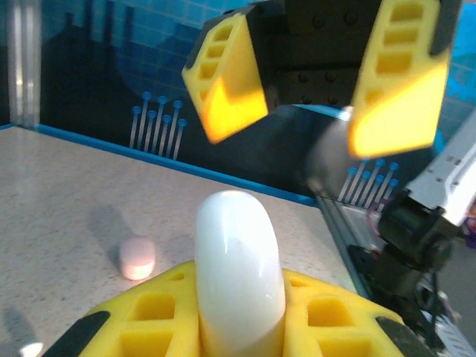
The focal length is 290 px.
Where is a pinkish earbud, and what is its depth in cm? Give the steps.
Position in the image: (138, 258)
Edges: (118, 258), (155, 258)
Apparent size = 155 − 118 = 37 px
Physical size ≈ 4.1 cm
Depth = focal length × physical size ÷ apparent size = 290 × 4.1 ÷ 37 = 32.1 cm
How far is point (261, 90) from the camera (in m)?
0.168
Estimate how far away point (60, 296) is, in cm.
28.9
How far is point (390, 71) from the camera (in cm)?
10.2
